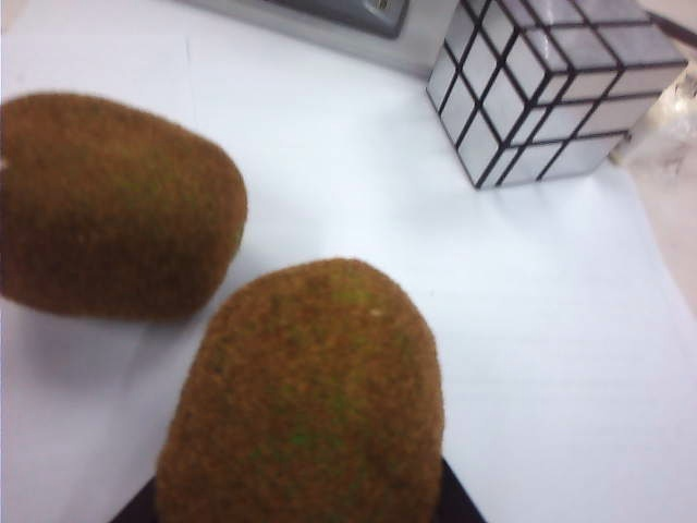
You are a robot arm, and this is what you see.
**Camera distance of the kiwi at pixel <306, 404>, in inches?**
~2.9 inches

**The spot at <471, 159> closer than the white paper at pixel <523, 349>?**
no

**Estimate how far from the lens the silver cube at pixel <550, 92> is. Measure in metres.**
~0.154 metres

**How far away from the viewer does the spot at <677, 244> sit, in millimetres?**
~198 millimetres

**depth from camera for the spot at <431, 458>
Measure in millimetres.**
~79 millimetres

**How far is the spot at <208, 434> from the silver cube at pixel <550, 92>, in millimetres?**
~138 millimetres

